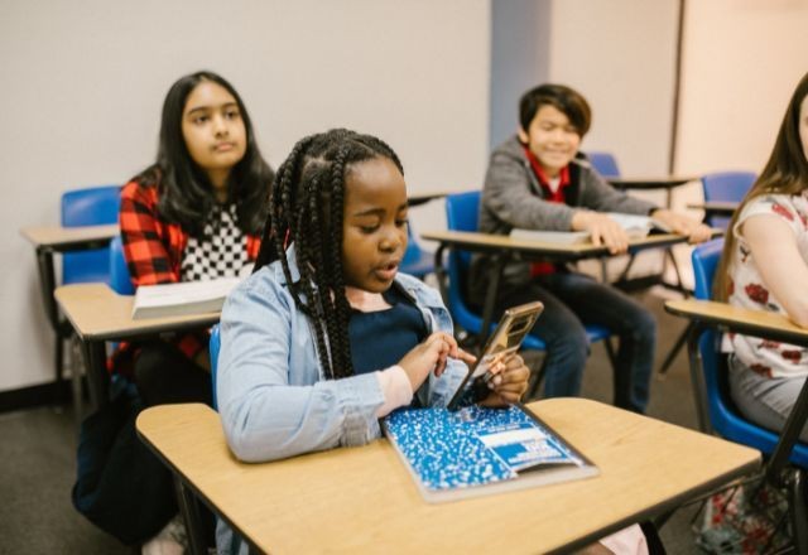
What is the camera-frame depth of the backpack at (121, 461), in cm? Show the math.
Opposite edges: (116, 377), (140, 545)
Actual span across the view ≈ 36.3 cm
Apparent span = √((140 - 116)² + (545 - 377)²) = 170 px
Focal length ≈ 730 px
Distance = focal length · actual span / apparent span = 730 · 36.3 / 170 = 155.9 cm
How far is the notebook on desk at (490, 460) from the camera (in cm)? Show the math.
Opposite edges: (384, 421), (597, 471)
Actual span across the view ≈ 26.9 cm
Apparent span = √((597 - 384)² + (471 - 421)²) = 219 px
Distance = focal length · actual span / apparent span = 730 · 26.9 / 219 = 89.7 cm
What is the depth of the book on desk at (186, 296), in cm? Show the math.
Opposite edges: (134, 294), (237, 284)
Actual span across the view ≈ 24.0 cm
Apparent span = √((237 - 134)² + (294 - 284)²) = 103 px
Distance = focal length · actual span / apparent span = 730 · 24.0 / 103 = 170.1 cm
